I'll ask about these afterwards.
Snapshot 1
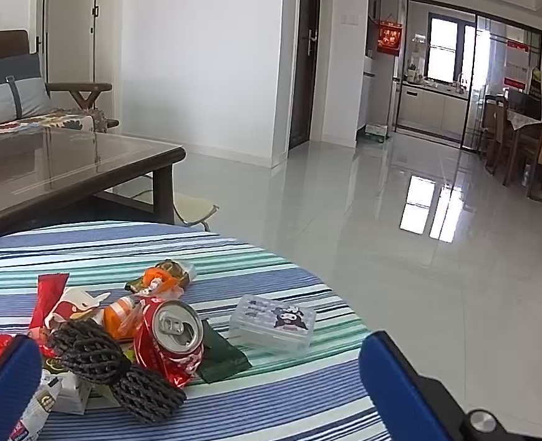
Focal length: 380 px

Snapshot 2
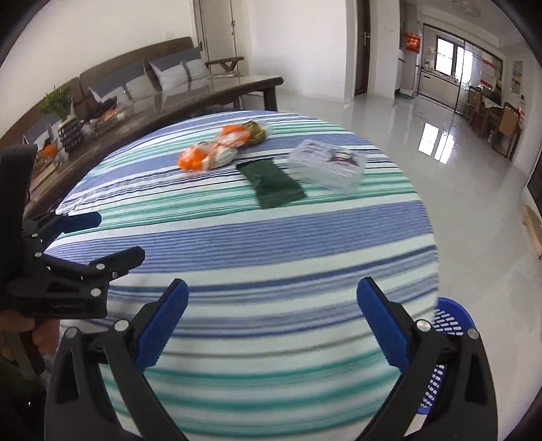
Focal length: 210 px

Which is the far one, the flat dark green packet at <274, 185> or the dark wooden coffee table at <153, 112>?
The dark wooden coffee table, by depth.
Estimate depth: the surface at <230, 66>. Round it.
That's 1.6 m.
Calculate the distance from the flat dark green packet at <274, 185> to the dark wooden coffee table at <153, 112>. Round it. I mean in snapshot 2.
About 0.6 m.
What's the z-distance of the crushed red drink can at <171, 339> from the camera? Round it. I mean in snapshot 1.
Somewhere near 0.3 m.
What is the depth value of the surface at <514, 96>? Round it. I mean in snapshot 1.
The surface at <514, 96> sits about 4.3 m away.
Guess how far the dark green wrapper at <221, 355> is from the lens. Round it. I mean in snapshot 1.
Estimated at 0.4 m.
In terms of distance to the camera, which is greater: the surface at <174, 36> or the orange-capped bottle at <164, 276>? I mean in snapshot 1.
The surface at <174, 36>.
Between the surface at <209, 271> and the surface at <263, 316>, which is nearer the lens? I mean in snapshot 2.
The surface at <263, 316>.
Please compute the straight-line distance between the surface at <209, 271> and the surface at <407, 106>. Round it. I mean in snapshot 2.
Around 3.8 m.
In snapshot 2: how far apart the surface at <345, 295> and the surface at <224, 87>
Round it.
The distance is about 0.8 m.
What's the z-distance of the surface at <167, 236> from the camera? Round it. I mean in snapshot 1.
I'd say 0.6 m.
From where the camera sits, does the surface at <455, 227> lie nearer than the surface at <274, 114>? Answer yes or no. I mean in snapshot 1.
Yes.
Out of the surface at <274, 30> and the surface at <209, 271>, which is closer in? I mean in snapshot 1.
Pretty sure it's the surface at <209, 271>.
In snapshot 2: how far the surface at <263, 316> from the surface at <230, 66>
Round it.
They're about 2.3 m apart.
